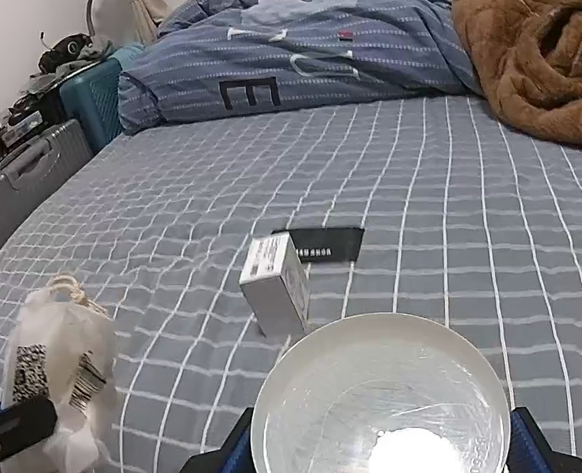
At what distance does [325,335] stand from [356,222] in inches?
16.33

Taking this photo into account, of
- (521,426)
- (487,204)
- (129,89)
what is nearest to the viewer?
(521,426)

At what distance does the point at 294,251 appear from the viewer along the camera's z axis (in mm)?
412

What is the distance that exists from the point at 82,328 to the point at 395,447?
0.154 meters

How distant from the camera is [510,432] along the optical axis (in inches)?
3.05

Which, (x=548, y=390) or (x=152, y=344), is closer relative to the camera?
(x=548, y=390)

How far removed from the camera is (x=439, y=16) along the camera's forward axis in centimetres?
83.8

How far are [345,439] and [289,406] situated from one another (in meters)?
0.017

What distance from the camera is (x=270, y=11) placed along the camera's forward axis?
3.470ft

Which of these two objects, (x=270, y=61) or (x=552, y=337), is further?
(x=270, y=61)

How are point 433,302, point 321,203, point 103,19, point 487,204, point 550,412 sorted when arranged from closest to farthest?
point 550,412 → point 433,302 → point 487,204 → point 321,203 → point 103,19

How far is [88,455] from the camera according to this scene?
0.156 m

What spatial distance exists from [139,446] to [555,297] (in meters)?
0.420

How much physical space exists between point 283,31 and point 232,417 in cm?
92.8

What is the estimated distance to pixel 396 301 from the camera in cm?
38.8

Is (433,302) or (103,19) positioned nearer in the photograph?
(433,302)

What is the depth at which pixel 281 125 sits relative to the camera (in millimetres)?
938

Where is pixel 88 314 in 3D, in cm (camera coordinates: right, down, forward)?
(-10.0, 3.2, 18.5)

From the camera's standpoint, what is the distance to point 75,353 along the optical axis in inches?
6.69

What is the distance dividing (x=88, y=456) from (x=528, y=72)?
0.857 meters

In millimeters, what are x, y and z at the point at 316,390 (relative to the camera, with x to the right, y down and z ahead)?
(6, 38, 100)

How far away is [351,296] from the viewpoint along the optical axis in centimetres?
41.1

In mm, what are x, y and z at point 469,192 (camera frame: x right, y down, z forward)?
(234, -64, 525)
